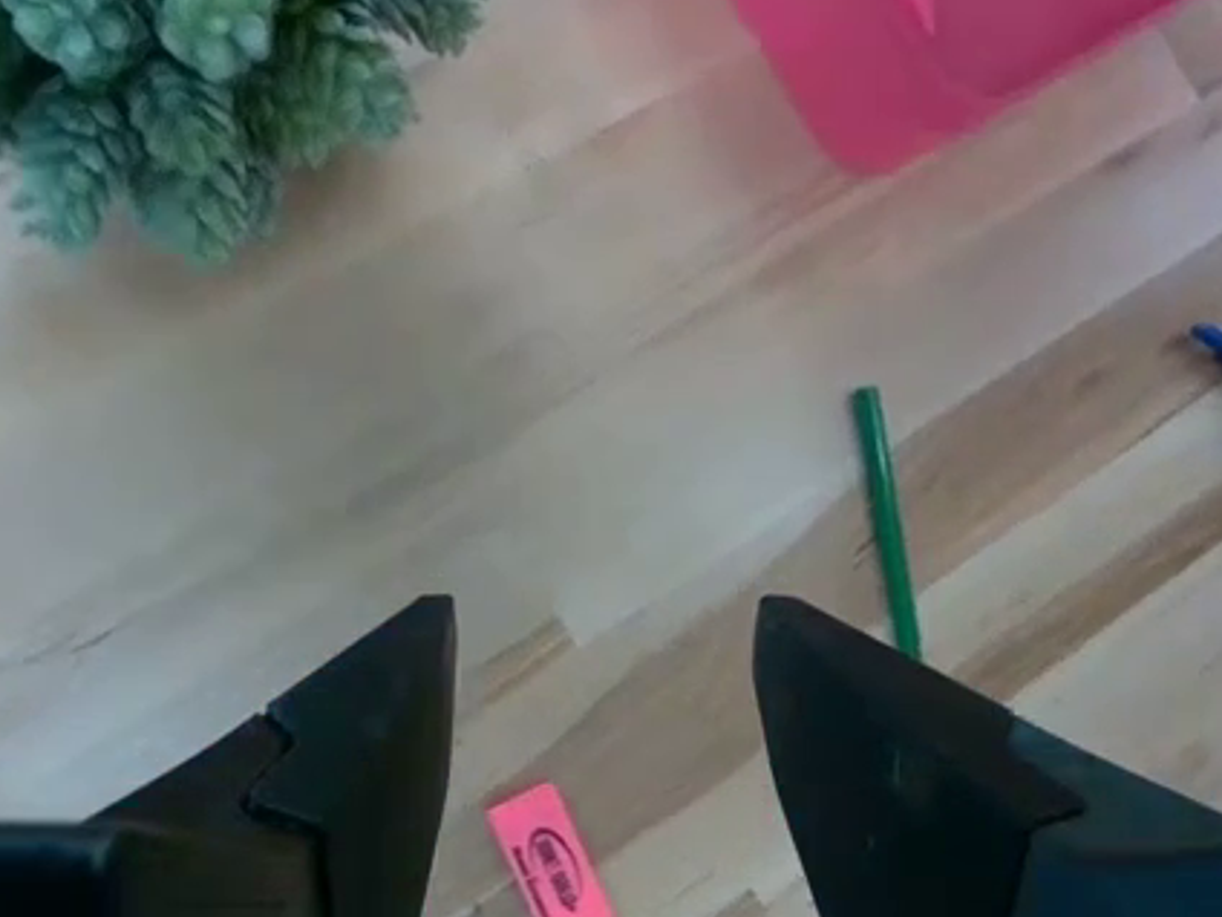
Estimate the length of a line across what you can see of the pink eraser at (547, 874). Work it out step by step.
Actual size ≈ 2.2 cm
Edges: (519, 888), (590, 854)
Apparent size = sqrt((590 - 519)^2 + (888 - 854)^2) = 79 px
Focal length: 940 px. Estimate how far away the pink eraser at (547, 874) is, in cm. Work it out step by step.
Depth = focal length * actual size / apparent size = 940 * 2.2 / 79 = 26.2 cm
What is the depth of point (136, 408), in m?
0.266
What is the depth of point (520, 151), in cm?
29.2
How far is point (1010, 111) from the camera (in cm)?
32.0
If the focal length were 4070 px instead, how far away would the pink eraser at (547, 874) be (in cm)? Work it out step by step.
Depth = focal length * actual size / apparent size = 4070 * 2.2 / 79 = 113.3 cm
